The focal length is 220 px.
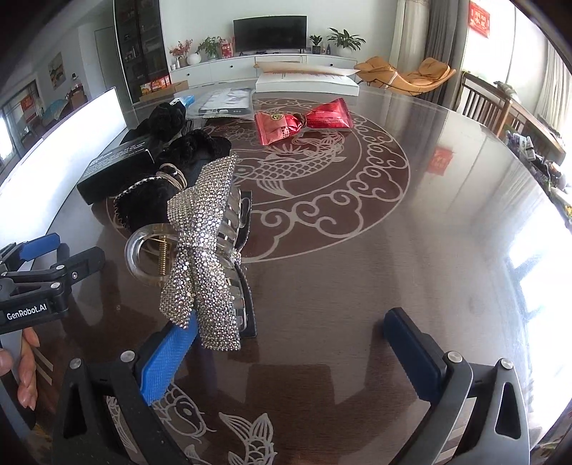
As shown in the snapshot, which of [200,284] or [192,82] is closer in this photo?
[200,284]

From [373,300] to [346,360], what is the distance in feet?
0.129

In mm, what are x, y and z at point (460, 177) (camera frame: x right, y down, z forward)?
(214, -86, 205)

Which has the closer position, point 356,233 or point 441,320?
point 441,320

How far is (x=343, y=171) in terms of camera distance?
0.635 feet

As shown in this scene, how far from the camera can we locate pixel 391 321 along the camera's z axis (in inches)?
4.01

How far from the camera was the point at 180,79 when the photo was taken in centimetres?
204.7

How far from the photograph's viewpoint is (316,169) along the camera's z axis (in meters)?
0.195

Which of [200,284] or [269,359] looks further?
[269,359]

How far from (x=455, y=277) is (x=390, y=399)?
9.9 cm

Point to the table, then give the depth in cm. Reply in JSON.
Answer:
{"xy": [411, 250], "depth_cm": 14.2}

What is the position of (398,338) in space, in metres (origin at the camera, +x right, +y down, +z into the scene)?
(0.053, 0.045, 0.092)

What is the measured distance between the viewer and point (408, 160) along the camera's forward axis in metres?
0.214

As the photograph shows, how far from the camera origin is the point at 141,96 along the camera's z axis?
1920 mm

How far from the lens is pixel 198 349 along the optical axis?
0.105 m

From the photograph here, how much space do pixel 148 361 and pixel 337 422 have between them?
0.299 feet

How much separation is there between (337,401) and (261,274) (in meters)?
0.085

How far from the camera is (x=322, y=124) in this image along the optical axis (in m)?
0.231
